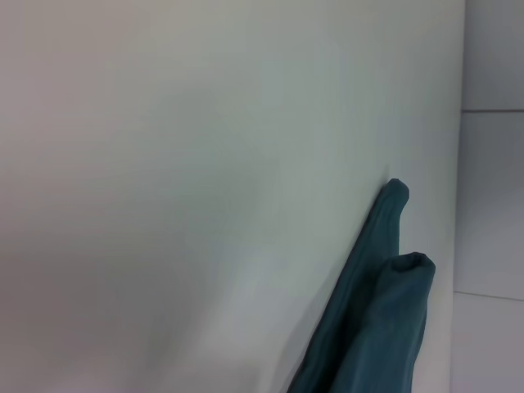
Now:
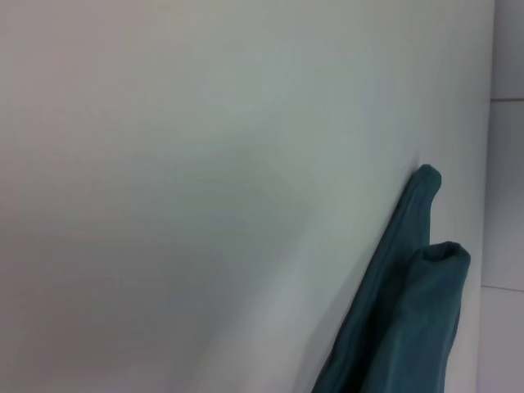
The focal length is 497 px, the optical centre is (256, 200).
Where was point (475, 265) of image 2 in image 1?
[446, 272]
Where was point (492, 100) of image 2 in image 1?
[463, 111]
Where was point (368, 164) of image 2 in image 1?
[339, 179]
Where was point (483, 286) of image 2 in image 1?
[455, 292]
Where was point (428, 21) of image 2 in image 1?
[398, 41]
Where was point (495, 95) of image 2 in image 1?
[466, 106]
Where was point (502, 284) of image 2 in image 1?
[473, 290]
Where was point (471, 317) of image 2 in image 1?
[443, 322]
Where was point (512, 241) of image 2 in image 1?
[483, 248]
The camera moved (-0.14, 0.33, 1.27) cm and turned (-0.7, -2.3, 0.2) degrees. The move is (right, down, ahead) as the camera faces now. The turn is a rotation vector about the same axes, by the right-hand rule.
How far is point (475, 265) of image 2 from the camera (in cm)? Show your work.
Match in image 1: (446, 272)
Lens distortion: small
Without the rotation = (446, 272) rotated by (0.7, 2.3, -0.2) degrees = (469, 266)
Shift in x = 469 - 475 = -6 px, too small to triangulate
Estimated depth ≈ 87.9 cm
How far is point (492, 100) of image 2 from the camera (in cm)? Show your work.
Match in image 1: (463, 111)
Lens distortion: small
Without the rotation = (463, 111) rotated by (0.7, 2.3, -0.2) degrees = (487, 102)
Shift in x = 487 - 492 = -5 px, too small to triangulate
Estimated depth ≈ 90.0 cm
